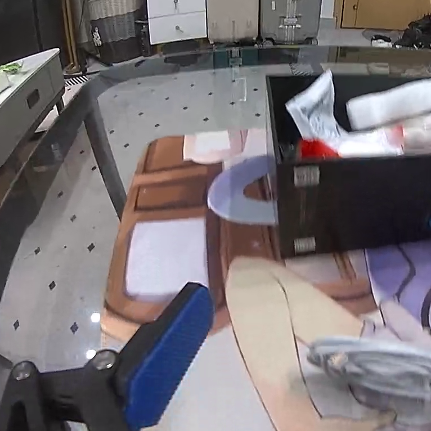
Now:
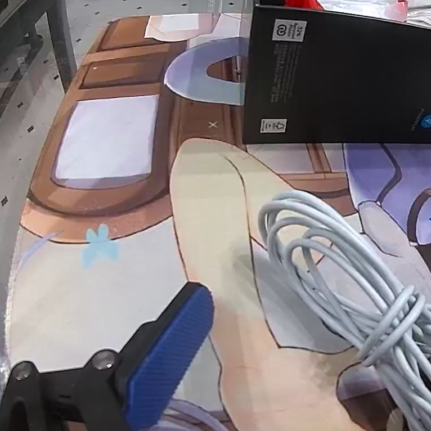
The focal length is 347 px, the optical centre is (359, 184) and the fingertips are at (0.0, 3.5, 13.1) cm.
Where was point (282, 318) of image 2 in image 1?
[322, 397]
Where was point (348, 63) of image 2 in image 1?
[358, 192]
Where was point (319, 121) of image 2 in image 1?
[341, 237]
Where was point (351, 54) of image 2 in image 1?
[360, 185]
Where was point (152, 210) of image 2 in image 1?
[214, 318]
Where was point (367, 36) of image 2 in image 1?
[370, 170]
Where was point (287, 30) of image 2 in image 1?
[304, 175]
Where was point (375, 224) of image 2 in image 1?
[393, 316]
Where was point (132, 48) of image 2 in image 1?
[174, 170]
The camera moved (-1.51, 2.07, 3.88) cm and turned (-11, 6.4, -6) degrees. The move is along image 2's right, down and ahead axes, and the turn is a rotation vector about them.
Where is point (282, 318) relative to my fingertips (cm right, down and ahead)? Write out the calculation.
Same point in image 1: (322, 397)
Lens distortion: too large to triangulate
Depth ≈ 12.0 cm
Right of the camera ≈ -2.9 cm
Down from the camera ≈ 5.0 cm
Offset = (right, down, depth) − fingertips = (-2.9, 5.0, 12.0) − (0.0, 3.5, 13.1) = (-2.9, 1.5, -1.1) cm
Would closing now pinch that exact spot? maybe
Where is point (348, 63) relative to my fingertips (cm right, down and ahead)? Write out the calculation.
Same point in image 1: (358, 192)
Lens distortion: too large to triangulate
Depth ≈ 14.8 cm
Right of the camera ≈ -0.5 cm
Down from the camera ≈ -5.4 cm
Offset = (right, down, depth) − fingertips = (-0.5, -5.4, 14.8) − (0.0, 3.5, 13.1) = (-0.5, -8.9, 1.7) cm
Would closing now pinch that exact spot? no
